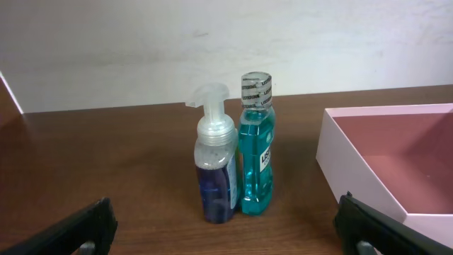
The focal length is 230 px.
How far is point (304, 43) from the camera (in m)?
0.562
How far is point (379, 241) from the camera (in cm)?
6.9
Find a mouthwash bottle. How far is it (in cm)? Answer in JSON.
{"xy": [257, 124], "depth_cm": 24.2}
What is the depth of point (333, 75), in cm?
60.5
